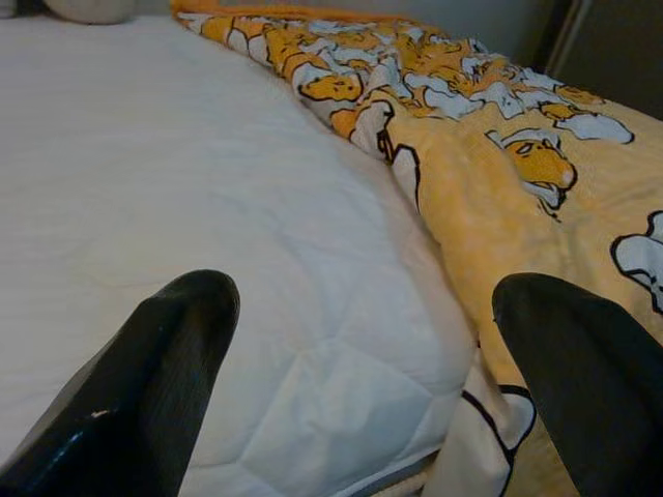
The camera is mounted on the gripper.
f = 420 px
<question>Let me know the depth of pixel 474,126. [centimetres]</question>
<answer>63.7 centimetres.</answer>
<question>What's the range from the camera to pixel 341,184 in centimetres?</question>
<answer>50.9 centimetres.</answer>
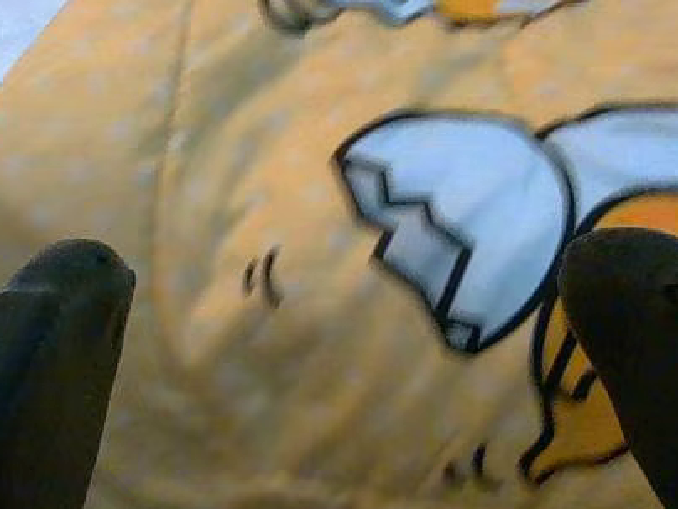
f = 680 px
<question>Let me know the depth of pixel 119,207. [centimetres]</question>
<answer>30.8 centimetres.</answer>
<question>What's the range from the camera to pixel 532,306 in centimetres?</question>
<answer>28.7 centimetres.</answer>
